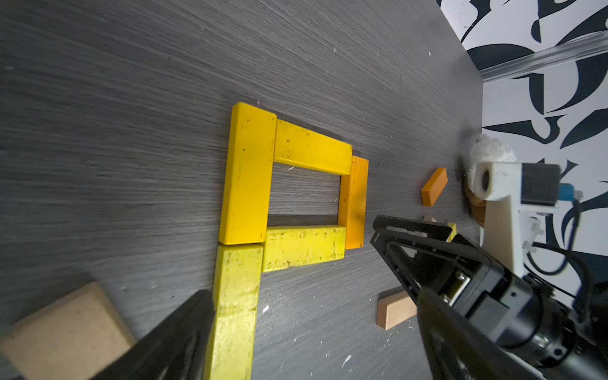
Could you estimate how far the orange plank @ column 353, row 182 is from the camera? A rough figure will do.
0.22m.

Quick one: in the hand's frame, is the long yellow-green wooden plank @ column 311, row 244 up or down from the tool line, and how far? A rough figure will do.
Down 0.04m.

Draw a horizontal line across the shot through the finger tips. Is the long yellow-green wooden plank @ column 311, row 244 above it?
Yes.

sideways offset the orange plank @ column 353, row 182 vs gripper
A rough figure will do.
Right 0.05m.

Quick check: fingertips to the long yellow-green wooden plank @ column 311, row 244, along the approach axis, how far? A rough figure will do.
0.08m.

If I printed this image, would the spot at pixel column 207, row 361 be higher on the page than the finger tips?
No.

